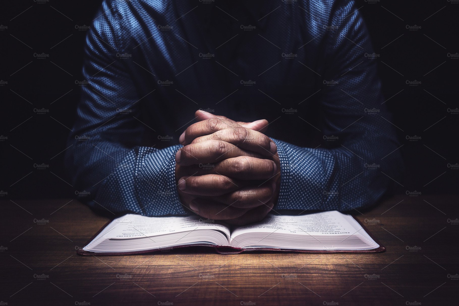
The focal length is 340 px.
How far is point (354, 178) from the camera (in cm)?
42.4
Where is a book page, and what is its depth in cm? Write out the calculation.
Position in the image: (160, 226)
Edges: (106, 233), (226, 227)
Apparent span = √((226 − 106)² + (233 − 227)²) = 120 px
Actual span ≈ 11.9 cm
Distance = focal length × actual span / apparent span = 340 × 11.9 / 120 = 33.7 cm
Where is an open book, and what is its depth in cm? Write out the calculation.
Position in the image: (234, 238)
Edges: (78, 252), (381, 245)
Apparent span = √((381 − 78)² + (252 − 245)²) = 303 px
Actual span ≈ 27.9 cm
Distance = focal length × actual span / apparent span = 340 × 27.9 / 303 = 31.3 cm
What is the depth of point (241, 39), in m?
0.504
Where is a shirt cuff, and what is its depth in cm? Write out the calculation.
Position in the image: (283, 176)
Edges: (282, 141), (285, 208)
Apparent span = √((285 − 282)² + (208 − 141)²) = 67 px
Actual span ≈ 7.7 cm
Distance = focal length × actual span / apparent span = 340 × 7.7 / 67 = 39.1 cm
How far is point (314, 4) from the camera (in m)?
0.504
